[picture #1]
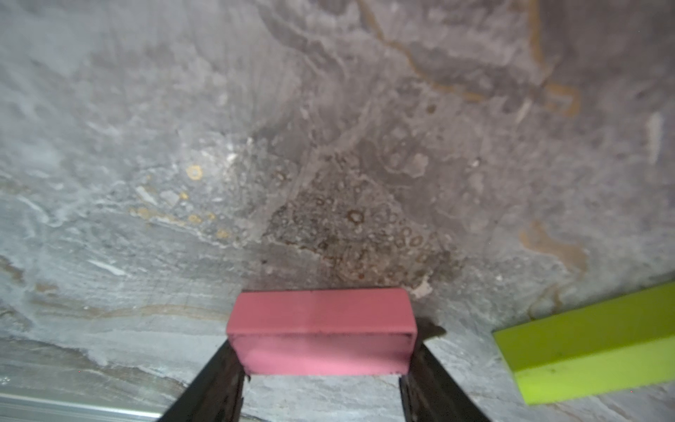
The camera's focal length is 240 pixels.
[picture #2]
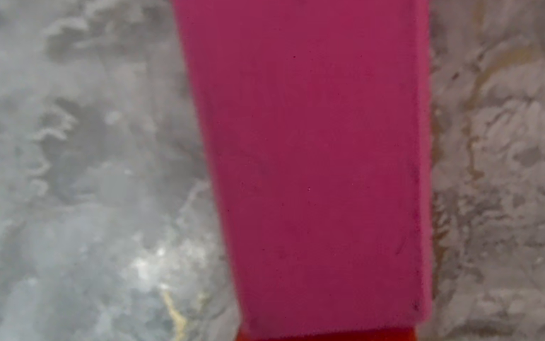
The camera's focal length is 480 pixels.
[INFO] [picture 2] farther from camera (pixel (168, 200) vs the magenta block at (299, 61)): pixel (168, 200)
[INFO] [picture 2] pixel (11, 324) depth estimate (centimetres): 9.7
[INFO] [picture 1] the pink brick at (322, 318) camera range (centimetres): 7.5
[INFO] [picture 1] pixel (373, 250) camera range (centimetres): 7.3
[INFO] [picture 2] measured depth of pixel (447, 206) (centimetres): 7.5
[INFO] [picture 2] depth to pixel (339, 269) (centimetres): 6.5
